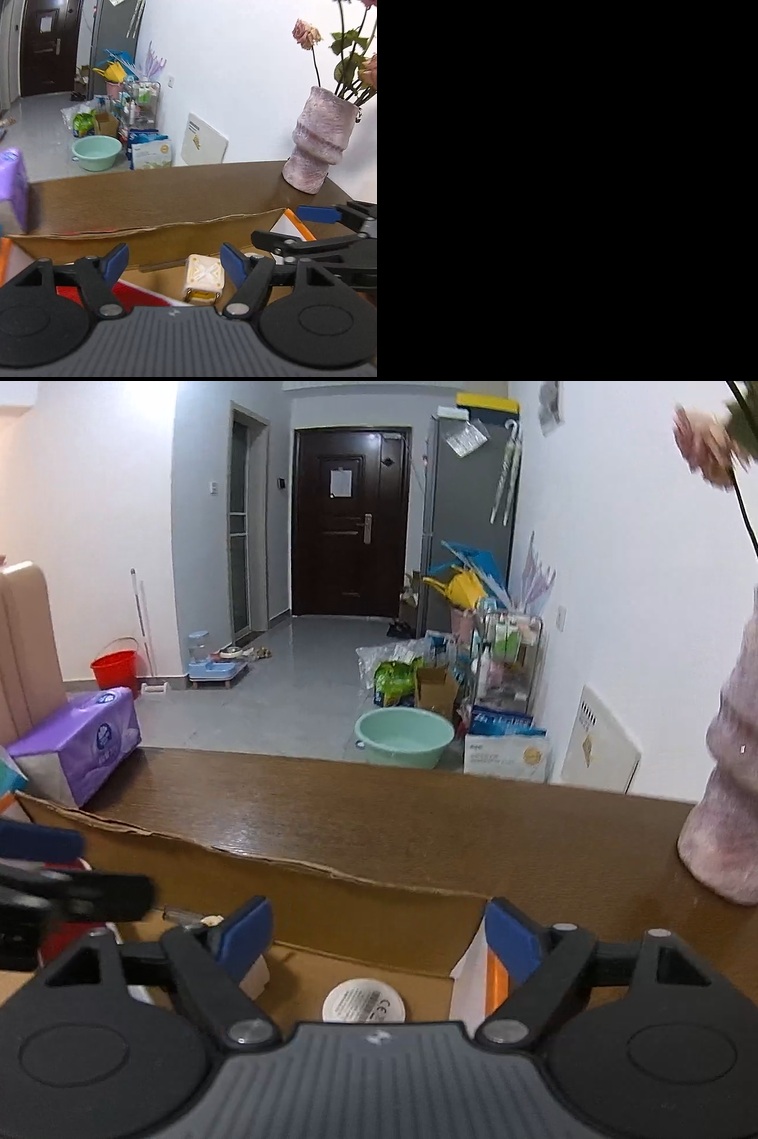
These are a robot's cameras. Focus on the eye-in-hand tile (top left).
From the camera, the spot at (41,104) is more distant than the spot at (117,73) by 82.4 centimetres.
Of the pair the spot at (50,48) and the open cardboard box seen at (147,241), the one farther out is the spot at (50,48).
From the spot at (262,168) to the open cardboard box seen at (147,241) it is 39.4 centimetres.
